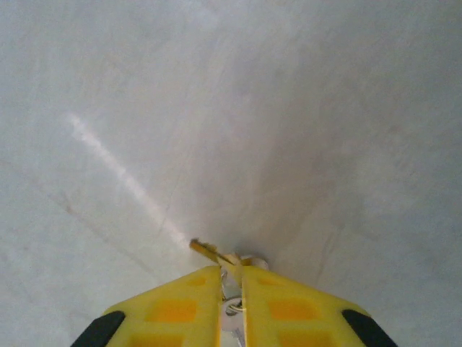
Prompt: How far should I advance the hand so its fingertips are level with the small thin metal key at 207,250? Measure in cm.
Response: 0.6

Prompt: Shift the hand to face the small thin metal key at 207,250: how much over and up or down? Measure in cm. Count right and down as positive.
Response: -0.8, -0.7

